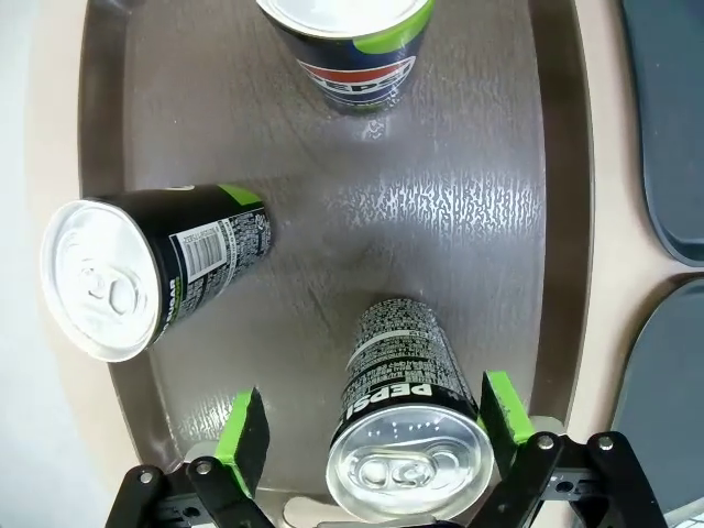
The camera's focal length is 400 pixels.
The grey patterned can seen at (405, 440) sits 0.10 meters from the camera.
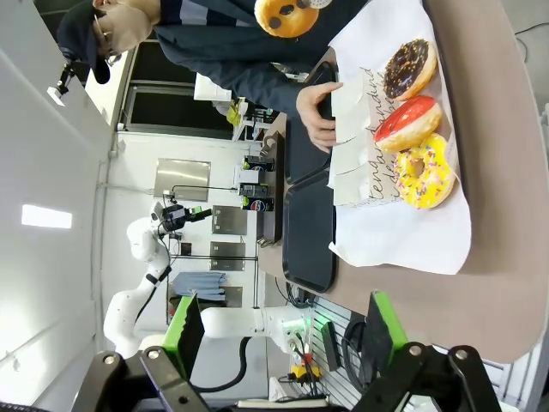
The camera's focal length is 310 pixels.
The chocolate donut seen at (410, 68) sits 0.33 meters from the camera.
